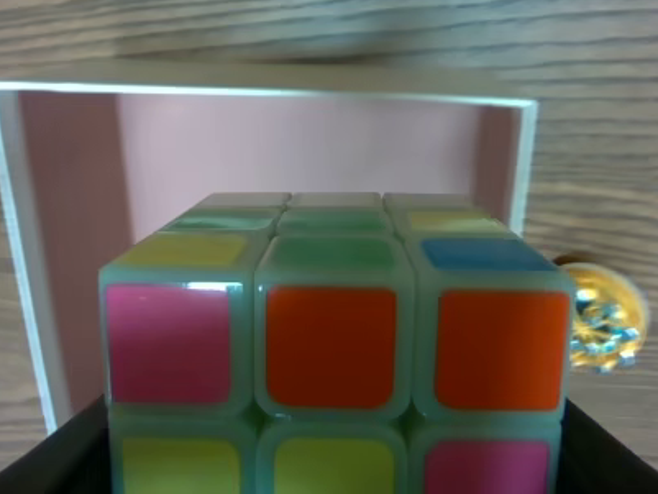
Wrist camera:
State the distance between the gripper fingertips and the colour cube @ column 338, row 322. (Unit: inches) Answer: 1.5 inches
